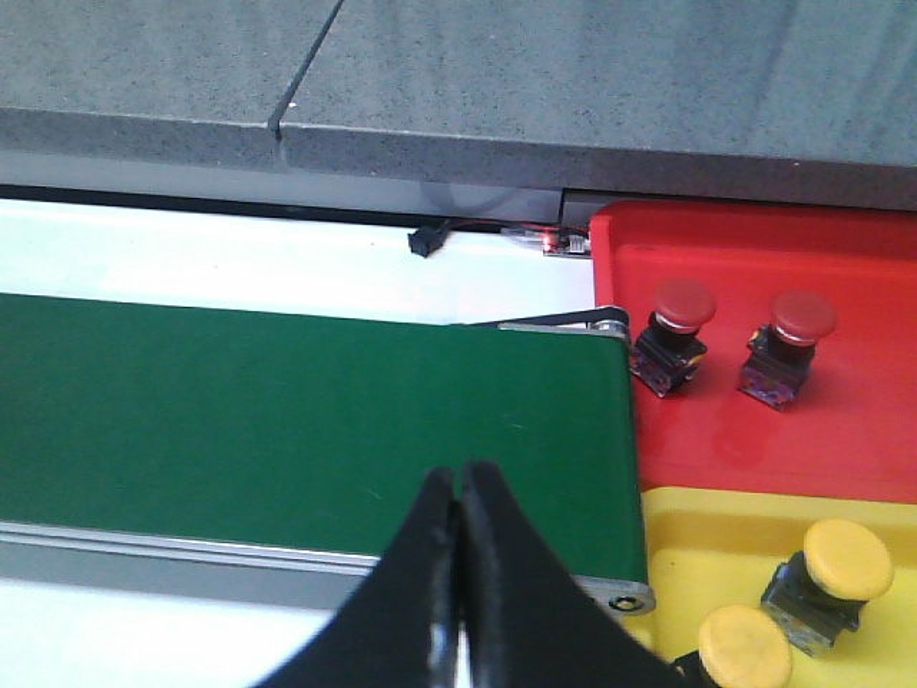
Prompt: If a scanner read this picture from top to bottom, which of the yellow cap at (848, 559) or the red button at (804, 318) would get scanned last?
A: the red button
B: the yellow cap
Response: B

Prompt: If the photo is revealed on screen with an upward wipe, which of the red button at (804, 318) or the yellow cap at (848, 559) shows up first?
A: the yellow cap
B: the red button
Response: A

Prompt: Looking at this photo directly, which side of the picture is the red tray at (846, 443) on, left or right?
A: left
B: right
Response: B

